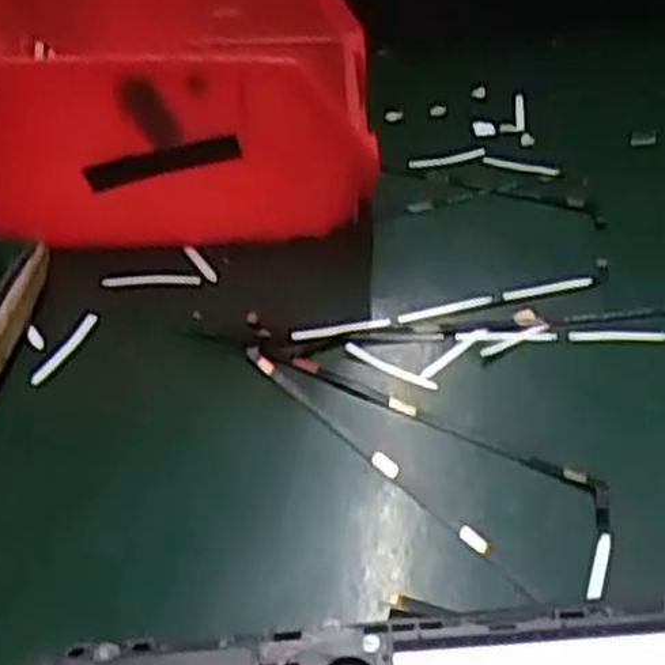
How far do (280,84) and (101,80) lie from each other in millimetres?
54

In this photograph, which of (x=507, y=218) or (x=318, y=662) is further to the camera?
(x=507, y=218)

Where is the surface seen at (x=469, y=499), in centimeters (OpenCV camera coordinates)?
(3.7, 4.4, 26.9)

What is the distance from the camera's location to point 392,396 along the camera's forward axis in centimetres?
30.4

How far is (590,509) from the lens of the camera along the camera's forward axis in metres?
0.27

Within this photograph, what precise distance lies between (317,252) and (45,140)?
3.75 inches

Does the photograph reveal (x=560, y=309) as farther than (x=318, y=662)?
Yes

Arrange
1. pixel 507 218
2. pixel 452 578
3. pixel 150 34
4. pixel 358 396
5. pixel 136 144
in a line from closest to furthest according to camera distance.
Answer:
pixel 452 578 → pixel 358 396 → pixel 136 144 → pixel 507 218 → pixel 150 34

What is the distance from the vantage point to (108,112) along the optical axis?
12.90 inches

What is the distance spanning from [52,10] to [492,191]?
0.18 meters

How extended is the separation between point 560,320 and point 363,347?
0.07 m

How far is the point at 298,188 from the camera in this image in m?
0.35

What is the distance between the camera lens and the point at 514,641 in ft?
0.69

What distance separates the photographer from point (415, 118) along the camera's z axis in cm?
44.6

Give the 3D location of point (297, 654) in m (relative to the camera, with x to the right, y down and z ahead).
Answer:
(-0.007, 0.064, 0.205)

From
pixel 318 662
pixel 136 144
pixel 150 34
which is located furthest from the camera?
pixel 150 34

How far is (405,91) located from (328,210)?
0.382 ft

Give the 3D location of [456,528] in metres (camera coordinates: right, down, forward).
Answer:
(0.032, 0.051, 0.264)

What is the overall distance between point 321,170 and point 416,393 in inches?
3.38

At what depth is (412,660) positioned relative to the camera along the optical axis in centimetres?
20.9

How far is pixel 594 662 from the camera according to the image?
207 millimetres

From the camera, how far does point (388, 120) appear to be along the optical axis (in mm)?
442

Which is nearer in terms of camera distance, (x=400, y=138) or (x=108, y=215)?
(x=108, y=215)
